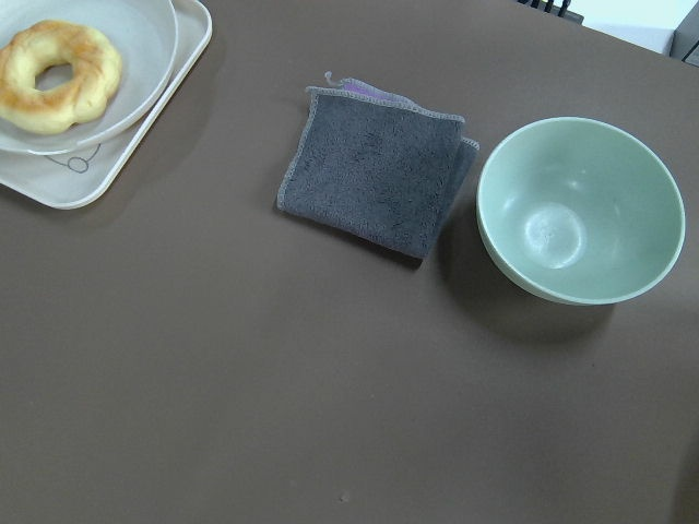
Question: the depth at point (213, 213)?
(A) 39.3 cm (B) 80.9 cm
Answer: A

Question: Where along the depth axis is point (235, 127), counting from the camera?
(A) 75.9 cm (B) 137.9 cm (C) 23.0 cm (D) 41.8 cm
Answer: D

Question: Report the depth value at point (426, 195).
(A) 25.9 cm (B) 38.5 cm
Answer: B

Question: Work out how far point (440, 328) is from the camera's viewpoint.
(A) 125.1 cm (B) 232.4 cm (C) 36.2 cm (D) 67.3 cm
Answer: C

